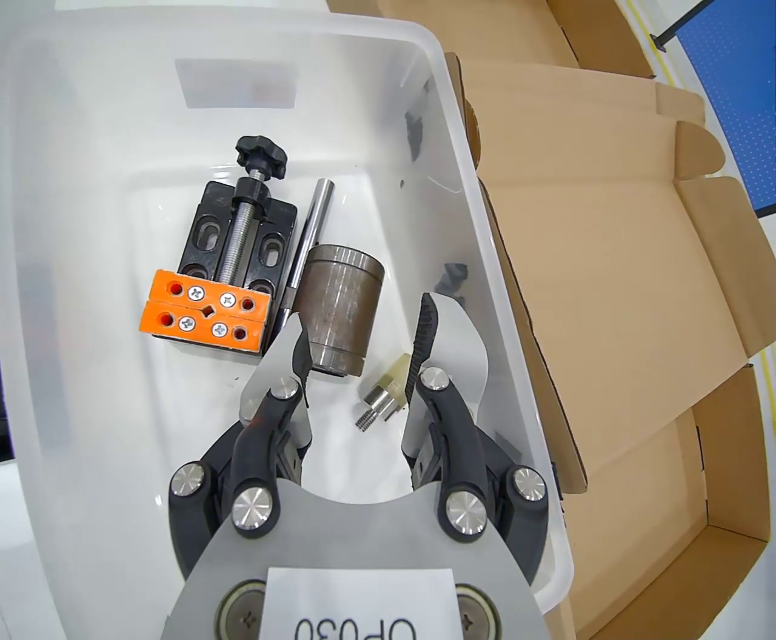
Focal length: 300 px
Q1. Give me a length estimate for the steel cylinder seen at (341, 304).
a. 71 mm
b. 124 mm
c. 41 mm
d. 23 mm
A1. a.

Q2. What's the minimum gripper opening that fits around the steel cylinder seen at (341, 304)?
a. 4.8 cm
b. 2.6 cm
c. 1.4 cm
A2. a.

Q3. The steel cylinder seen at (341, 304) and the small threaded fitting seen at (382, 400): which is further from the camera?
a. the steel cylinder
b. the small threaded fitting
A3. b.

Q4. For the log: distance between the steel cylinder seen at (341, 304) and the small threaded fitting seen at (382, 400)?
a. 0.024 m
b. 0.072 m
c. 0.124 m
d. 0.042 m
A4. b.

